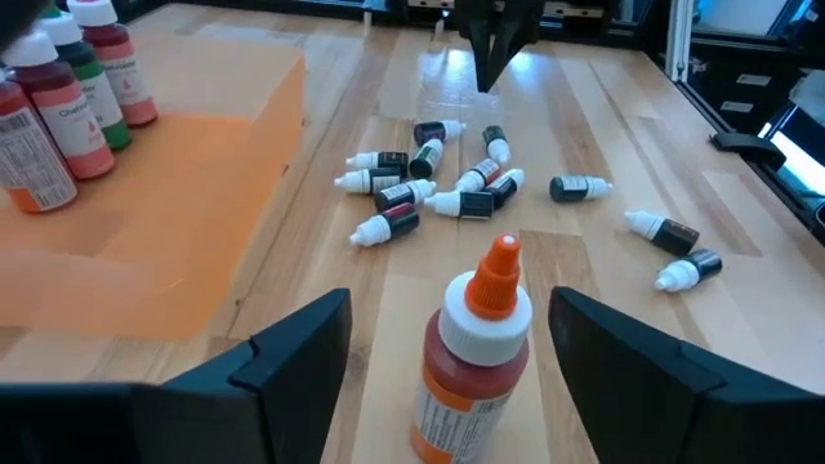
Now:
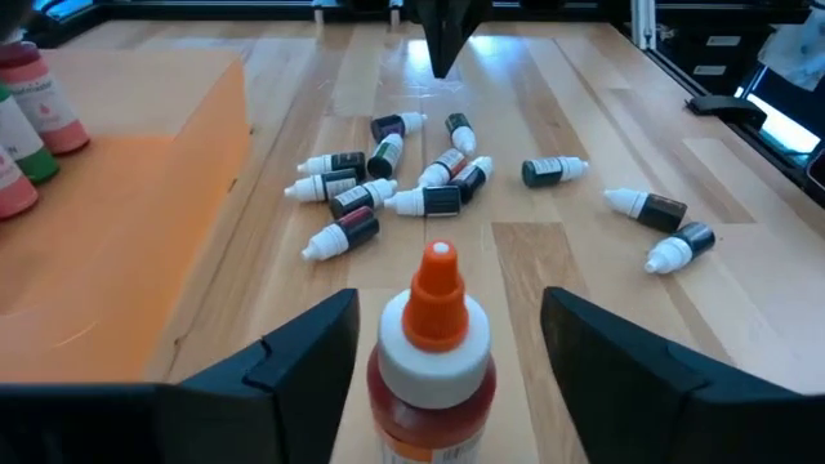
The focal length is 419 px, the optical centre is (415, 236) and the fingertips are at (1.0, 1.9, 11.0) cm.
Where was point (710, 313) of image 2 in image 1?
[710, 331]
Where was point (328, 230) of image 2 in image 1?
[374, 219]
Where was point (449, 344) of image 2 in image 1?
[500, 315]
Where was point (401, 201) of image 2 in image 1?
[440, 201]
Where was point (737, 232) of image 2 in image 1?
[744, 263]
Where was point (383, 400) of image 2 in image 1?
[438, 356]
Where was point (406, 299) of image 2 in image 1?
[471, 276]
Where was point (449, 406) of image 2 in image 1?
[494, 365]
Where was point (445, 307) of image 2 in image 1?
[504, 285]
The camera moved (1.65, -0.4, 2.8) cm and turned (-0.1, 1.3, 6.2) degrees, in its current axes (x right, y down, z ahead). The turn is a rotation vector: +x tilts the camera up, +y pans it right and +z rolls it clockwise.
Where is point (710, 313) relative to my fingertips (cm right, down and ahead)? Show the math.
Match in image 1: (710, 331)
Lens distortion: small
Corrected for the turn = (710, 331) rotated by (0.1, -1.3, -6.2) degrees = (704, 297)
Parallax in y = 297 - 313 = -16 px
Pixels from centre = 297 - 236 = 61 px
Depth = (focal length * move down - pixels from centre * move ahead) / parallax = (419 * (-0.4) - 61 * 2.8) / (-16) = (-167.6 - 170.8) / (-16) = -338.4 / (-16) = 21.1 cm
Right of the camera ~ 15.1 cm
Down from the camera ~ 4.0 cm
From the fingertips = (right, down, depth) - fingertips = (15.1, 4.0, 21.1) - (1.0, 1.9, 11.0) = (14.1, 2.1, 10.1) cm
Between the fingers? no
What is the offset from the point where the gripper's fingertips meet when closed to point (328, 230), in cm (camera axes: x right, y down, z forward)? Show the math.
Match in image 1: (374, 219)
Lens distortion: small
Corrected for the turn = (374, 219) rotated by (0.1, -1.3, -6.2) degrees = (363, 223)
Parallax in x = 363 - 328 = 35 px
Pixels from centre = 363 - 415 = -52 px
Depth = (focal length * move right - pixels from centre * move ahead) / parallax = (419 * 1.65 - (-52) * 2.8) / 35 = (691.35 - (-145.6)) / 35 = 836.95 / 35 = 23.9 cm
Right of the camera = (x - centre x) * depth / focal length = (328 - 415) * 23.9 / 419 = -5.0 cm
Down from the camera = (y - centre y) * depth / focal length = (230 - 236) * 23.9 / 419 = -0.3 cm
From the fingertips = (right, down, depth) - fingertips = (-5.0, -0.3, 23.9) - (1.0, 1.9, 11.0) = (-6.0, -2.2, 12.9) cm
Between the fingers? no
